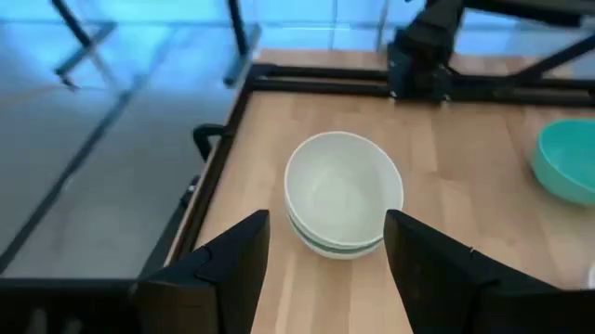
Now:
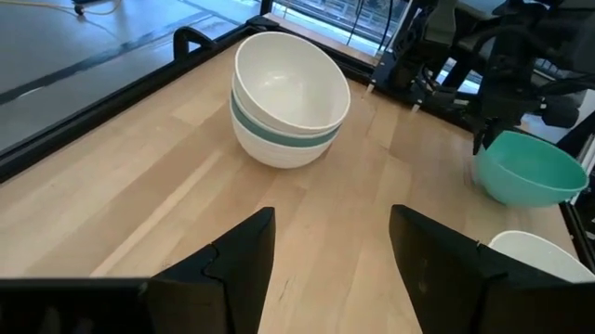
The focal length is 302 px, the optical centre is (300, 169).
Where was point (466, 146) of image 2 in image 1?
[511, 125]
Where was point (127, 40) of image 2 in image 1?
[122, 90]
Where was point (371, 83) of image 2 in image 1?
[391, 97]
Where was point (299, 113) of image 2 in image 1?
[351, 194]
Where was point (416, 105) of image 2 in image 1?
[445, 101]
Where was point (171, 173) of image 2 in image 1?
[267, 299]
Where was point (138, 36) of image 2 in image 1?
[130, 84]
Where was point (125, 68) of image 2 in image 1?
[133, 120]
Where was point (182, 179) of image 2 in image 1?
[278, 301]
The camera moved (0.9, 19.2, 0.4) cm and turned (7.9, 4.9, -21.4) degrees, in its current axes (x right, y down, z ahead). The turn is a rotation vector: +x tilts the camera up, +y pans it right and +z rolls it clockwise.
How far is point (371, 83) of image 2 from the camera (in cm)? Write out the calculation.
In image 1: (391, 97)
Lens distortion: small
With the camera's turn undone = (391, 97) rotated by (-7.9, -4.9, 21.4) degrees = (374, 172)
Parallax in y = 172 - 83 = 89 px
Pixels from centre = 172 - 169 = 3 px
Depth = (focal length * move down - pixels from centre * move ahead) / parallax = (302 * 19.2 - 3 * 0.4) / 89 = (5798.4 - 1.2) / 89 = 5797.2 / 89 = 65.1 cm
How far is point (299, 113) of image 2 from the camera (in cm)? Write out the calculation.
In image 1: (351, 194)
Lens distortion: small
With the camera's turn undone = (351, 194) rotated by (-7.9, -4.9, 21.4) degrees = (306, 248)
Parallax in y = 248 - 113 = 135 px
Pixels from centre = 248 - 169 = 79 px
Depth = (focal length * move down - pixels from centre * move ahead) / parallax = (302 * 19.2 - 79 * 0.4) / 135 = (5798.4 - 31.6) / 135 = 5766.8 / 135 = 42.7 cm
